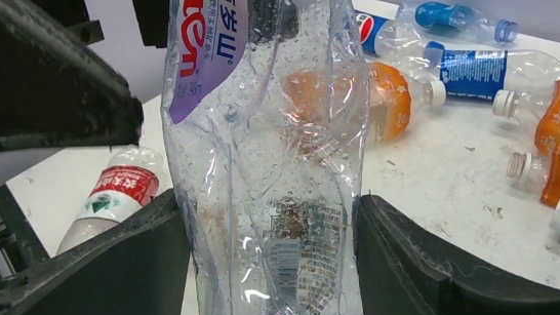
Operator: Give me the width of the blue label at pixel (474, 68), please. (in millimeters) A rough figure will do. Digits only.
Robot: 73
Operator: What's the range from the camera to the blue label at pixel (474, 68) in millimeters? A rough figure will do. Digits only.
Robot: 540
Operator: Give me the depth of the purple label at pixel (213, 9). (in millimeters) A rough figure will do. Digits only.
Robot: 114
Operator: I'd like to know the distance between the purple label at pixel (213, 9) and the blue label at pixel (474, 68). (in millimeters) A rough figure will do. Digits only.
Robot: 498
